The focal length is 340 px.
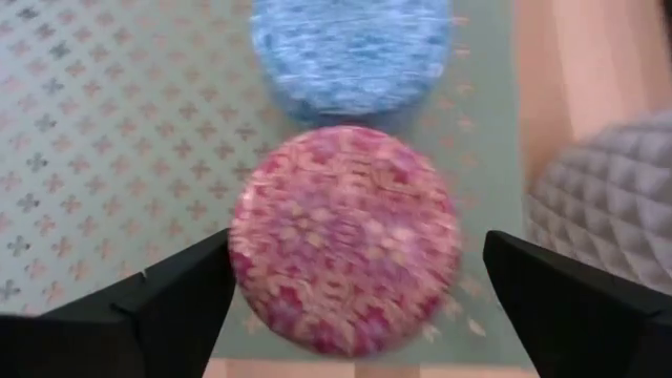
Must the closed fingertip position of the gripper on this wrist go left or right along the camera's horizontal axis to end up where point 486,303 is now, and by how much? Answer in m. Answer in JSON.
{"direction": "right", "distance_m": 0.045}

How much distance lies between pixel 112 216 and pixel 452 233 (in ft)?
0.40

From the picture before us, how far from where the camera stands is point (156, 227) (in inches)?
5.03

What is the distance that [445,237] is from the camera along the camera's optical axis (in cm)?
9.0

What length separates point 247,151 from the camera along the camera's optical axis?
13.4cm

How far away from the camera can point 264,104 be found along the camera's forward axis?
0.453 ft

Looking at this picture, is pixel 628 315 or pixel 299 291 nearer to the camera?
pixel 628 315

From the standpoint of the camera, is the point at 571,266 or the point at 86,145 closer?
the point at 571,266

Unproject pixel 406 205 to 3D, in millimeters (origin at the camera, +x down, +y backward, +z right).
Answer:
(4, -92, 19)

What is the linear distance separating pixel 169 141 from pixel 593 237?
229 mm

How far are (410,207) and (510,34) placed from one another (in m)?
0.11

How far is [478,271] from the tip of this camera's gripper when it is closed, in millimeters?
48

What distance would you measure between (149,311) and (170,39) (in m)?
0.12

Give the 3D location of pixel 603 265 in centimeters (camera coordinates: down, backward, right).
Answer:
(4.4, -19.5, 15.5)

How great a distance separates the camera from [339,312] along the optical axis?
8.5 centimetres

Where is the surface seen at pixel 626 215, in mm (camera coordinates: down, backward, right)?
(13, -173, 149)

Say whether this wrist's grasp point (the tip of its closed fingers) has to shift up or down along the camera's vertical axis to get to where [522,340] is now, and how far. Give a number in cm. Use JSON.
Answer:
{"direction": "down", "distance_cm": 2.2}

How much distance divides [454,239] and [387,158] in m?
0.03

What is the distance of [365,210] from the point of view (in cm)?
9.1

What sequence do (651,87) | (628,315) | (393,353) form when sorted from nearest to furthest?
(628,315), (393,353), (651,87)

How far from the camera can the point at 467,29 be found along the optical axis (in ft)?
0.48

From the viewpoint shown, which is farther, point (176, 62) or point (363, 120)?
point (176, 62)

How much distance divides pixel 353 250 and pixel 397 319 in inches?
0.79

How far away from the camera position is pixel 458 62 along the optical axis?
0.471 feet

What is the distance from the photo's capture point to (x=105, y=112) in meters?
0.14

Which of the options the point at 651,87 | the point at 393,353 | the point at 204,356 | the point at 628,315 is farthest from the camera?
the point at 651,87

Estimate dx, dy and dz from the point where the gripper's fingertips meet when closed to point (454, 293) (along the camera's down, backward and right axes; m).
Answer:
(0.020, -0.016, 0.033)
